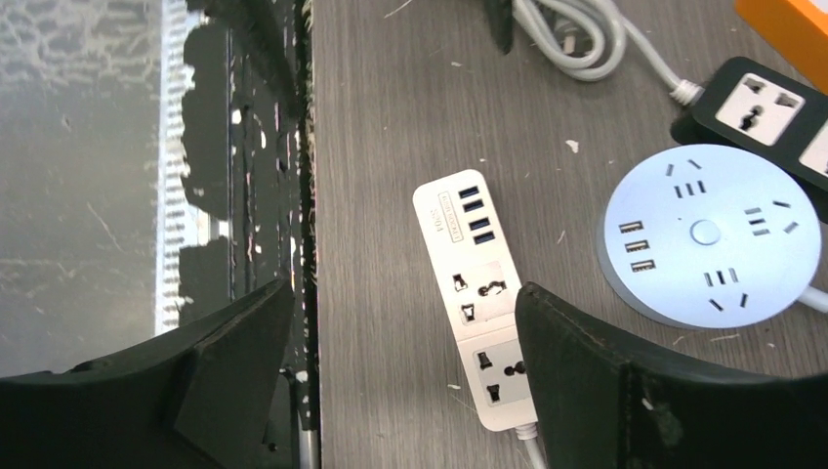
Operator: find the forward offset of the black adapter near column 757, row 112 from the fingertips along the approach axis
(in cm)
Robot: That'd be 13.4 cm.
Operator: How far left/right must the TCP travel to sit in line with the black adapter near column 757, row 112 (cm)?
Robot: Close to 21.1 cm right.
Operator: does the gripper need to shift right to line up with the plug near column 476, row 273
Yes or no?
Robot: yes
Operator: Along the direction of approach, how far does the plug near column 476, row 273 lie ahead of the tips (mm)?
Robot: Approx. 70 mm.
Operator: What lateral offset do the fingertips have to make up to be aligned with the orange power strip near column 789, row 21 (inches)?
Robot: From here, 9.4 in right.
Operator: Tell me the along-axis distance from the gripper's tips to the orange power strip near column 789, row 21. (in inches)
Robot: About 7.3 in, forward only.
